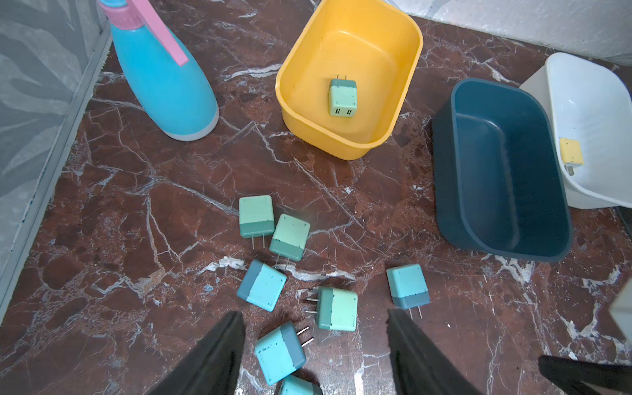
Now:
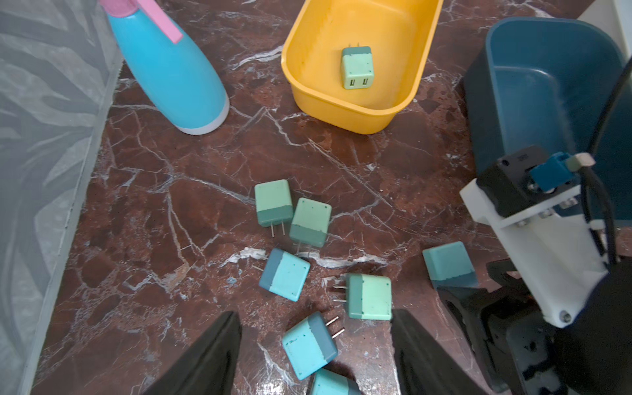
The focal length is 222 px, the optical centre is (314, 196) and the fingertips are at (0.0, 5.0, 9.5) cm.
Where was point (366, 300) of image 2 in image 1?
[335, 313]
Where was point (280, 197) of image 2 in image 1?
[263, 211]
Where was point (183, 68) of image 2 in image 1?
[180, 81]
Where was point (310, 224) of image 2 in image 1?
[289, 239]
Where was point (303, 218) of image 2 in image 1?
[283, 233]
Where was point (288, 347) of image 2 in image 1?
[260, 354]
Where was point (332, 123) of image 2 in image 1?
[316, 146]
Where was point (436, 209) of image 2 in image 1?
[400, 233]
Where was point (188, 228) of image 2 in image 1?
[166, 233]
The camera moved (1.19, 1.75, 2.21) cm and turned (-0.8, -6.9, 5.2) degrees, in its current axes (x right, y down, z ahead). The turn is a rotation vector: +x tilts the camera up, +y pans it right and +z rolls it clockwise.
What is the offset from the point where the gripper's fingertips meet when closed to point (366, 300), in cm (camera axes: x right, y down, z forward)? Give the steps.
Match in image 1: (335, 313)
Lens distortion: small
Corrected for the turn = (335, 313) rotated by (0.8, 6.9, -5.2) degrees = (373, 308)
Shift in y = 308 − 300 = 8 px, too small to triangulate
Depth by eye ≈ 23.2 cm
Right of the camera ≈ 5.5 cm
Down from the camera ≈ 10.3 cm
From the fingertips = (right, down, depth) − fingertips = (5.5, 10.3, 23.2) − (0.0, 5.0, 9.5) = (5.5, 5.3, 13.7) cm
Would the fingertips close on that exact spot? no
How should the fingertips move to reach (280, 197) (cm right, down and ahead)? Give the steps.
Match in image 1: (263, 211)
Lens distortion: small, but non-square pixels can throw off triangulation
Depth by eye ≈ 25.8 cm
Right of the camera = (x − centre x) × depth / focal length = (280 − 314) × 25.8 / 222 = -4.0 cm
Down from the camera = (y − centre y) × depth / focal length = (197 − 196) × 25.8 / 222 = 0.1 cm
From the fingertips = (right, down, depth) − fingertips = (-4.0, 0.1, 25.8) − (0.0, 5.0, 9.5) = (-4.0, -4.9, 16.3) cm
Would the fingertips close on that exact spot? no
